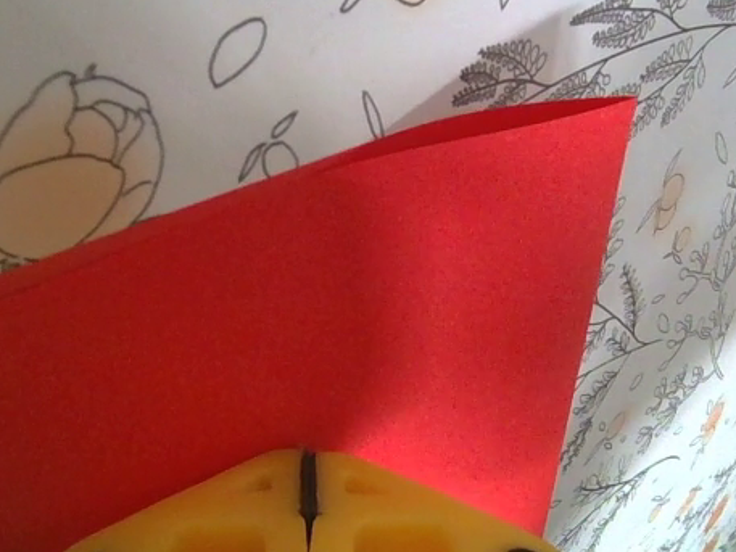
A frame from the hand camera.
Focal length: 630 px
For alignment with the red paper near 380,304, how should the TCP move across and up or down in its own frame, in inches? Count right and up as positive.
(+0.4, +1.1)
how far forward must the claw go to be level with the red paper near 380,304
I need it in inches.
0.2
